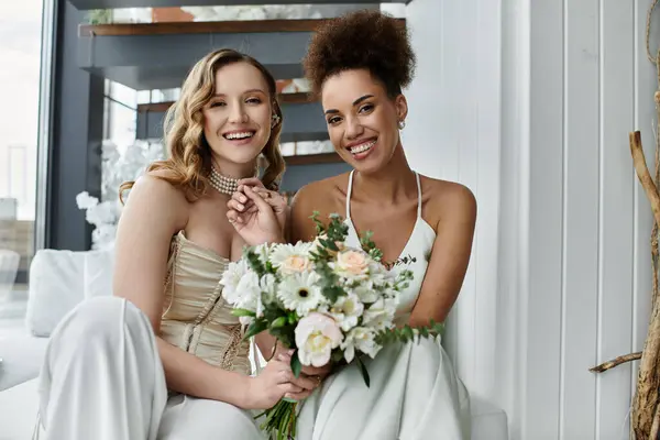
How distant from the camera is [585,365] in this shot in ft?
8.41

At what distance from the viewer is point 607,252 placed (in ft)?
8.39

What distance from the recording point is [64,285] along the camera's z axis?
3.75 m

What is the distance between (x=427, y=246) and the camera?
2.30 metres

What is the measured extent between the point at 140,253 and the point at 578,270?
57.8 inches

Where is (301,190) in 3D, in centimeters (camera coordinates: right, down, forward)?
(-9, -10, 244)

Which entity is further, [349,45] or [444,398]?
[349,45]

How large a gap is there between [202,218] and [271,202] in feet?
0.67

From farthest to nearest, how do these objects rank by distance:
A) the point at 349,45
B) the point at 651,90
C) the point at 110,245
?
the point at 110,245, the point at 651,90, the point at 349,45

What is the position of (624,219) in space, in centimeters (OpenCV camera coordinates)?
(102, 0, 258)

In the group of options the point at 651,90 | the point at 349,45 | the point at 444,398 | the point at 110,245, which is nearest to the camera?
the point at 444,398

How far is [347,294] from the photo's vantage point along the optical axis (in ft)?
5.07

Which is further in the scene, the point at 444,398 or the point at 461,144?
the point at 461,144

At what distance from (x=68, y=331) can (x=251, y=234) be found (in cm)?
68

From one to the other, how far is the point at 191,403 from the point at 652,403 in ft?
5.26

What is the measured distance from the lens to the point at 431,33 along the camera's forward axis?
3344 millimetres

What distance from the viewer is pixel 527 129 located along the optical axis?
2453 mm

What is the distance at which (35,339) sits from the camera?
3.65 meters

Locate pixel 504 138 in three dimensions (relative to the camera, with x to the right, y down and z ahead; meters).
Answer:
(0.60, -0.28, 2.53)

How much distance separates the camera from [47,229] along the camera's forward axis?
5570 mm

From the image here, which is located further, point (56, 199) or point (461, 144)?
point (56, 199)

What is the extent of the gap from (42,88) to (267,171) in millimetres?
3685

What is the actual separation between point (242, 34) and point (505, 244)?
2.97 m
